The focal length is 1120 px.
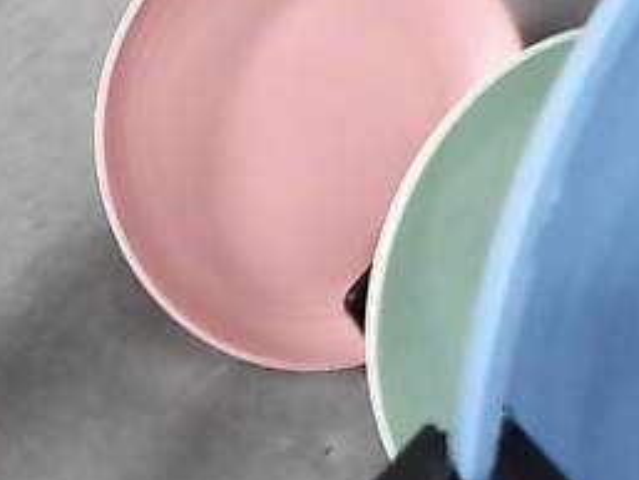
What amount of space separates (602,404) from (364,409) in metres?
0.37

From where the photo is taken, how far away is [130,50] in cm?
46.7

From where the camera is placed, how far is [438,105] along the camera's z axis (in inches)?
19.76

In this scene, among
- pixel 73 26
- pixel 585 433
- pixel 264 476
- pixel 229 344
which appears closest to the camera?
pixel 585 433

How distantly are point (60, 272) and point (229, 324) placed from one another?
0.16m

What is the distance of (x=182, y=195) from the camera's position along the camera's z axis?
481mm

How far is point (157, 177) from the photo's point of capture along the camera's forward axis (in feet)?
1.56

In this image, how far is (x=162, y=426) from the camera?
54.1cm

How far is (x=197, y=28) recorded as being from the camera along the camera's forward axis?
47.9 cm

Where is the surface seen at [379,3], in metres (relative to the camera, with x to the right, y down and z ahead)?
(0.026, -0.105, 0.493)

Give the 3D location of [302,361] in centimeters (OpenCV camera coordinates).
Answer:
(-0.7, 5.1, 47.8)

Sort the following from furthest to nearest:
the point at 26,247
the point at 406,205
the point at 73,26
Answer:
the point at 73,26
the point at 26,247
the point at 406,205

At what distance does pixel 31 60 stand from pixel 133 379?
0.772 feet

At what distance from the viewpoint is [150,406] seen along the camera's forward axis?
0.55m

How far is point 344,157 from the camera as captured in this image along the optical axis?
1.633ft

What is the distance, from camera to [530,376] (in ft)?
0.44

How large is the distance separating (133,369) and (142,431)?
0.112 ft

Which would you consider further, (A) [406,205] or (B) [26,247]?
(B) [26,247]

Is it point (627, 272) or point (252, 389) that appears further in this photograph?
point (252, 389)

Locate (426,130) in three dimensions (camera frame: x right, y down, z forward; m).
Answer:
(0.048, -0.050, 0.503)

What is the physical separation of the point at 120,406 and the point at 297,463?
0.10m

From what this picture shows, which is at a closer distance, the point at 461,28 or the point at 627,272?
the point at 627,272

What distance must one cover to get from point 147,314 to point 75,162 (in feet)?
0.38
